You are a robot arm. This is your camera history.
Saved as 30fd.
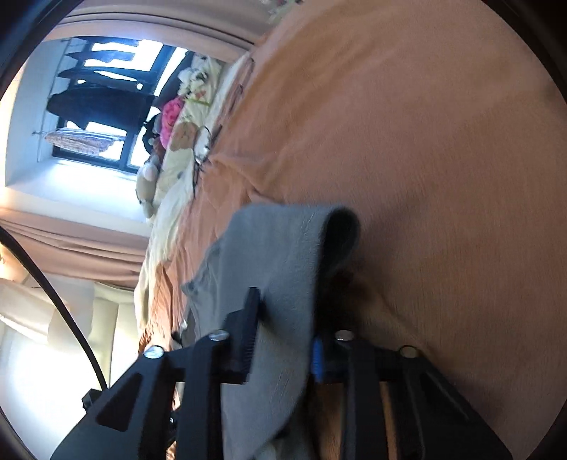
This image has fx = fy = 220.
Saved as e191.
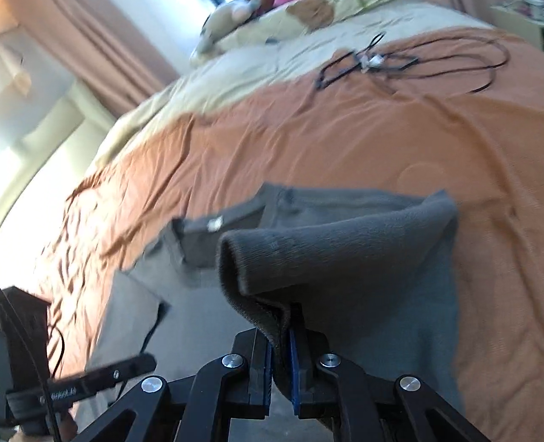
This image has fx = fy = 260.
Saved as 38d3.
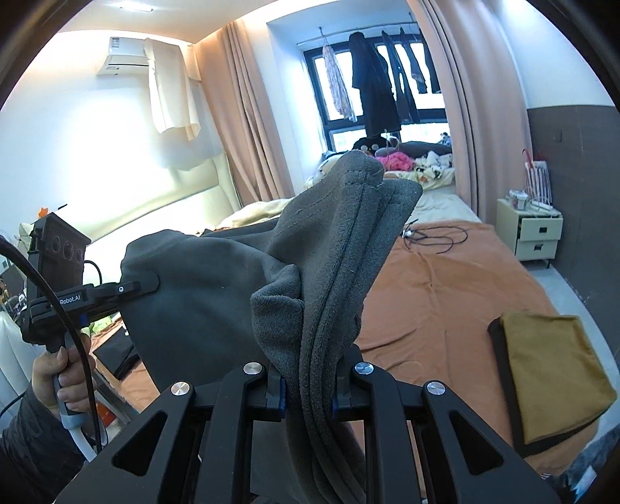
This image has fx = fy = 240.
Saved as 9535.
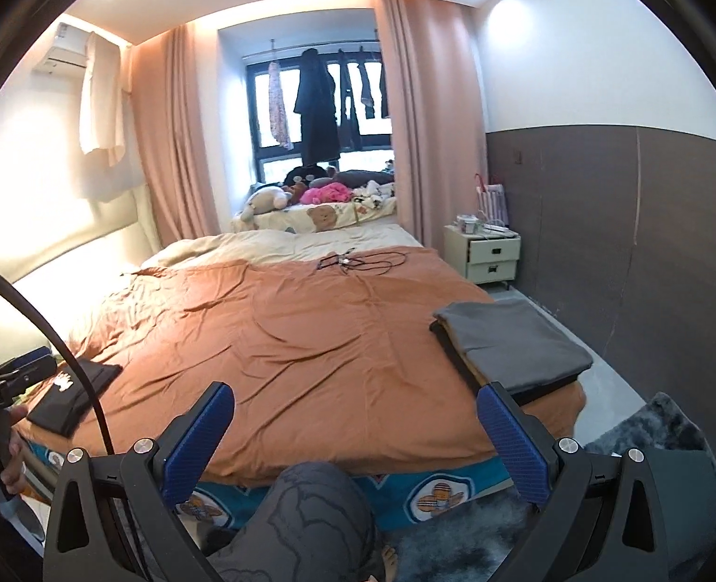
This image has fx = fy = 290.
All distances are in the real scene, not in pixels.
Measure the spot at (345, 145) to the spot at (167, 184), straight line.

about 1.44m

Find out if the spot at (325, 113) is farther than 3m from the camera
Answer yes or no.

no

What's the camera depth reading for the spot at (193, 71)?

about 1.43m

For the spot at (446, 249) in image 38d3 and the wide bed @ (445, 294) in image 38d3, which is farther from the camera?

the spot at (446, 249) in image 38d3

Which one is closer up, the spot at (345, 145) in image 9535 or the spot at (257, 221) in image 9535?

the spot at (257, 221) in image 9535

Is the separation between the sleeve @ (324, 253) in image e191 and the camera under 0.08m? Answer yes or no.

no

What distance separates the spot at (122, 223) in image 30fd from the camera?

about 1.22m

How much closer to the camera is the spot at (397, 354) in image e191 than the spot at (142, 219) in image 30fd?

1.18m

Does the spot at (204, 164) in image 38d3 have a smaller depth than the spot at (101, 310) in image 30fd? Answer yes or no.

no

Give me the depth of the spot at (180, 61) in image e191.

about 1.14m

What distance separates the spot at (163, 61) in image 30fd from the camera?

about 1.12m

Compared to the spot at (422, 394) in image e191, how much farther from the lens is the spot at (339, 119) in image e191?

about 0.28m

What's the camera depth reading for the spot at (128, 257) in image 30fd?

about 1.28m

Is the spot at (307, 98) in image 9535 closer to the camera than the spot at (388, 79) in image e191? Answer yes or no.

no

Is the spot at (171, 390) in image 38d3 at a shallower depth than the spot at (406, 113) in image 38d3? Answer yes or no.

yes

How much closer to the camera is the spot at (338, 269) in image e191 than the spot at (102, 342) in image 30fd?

0.99m

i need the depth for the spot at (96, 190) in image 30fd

about 1.21m

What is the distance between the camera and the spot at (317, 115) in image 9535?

about 2.07m

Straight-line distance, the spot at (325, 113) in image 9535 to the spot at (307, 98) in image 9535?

about 0.19m

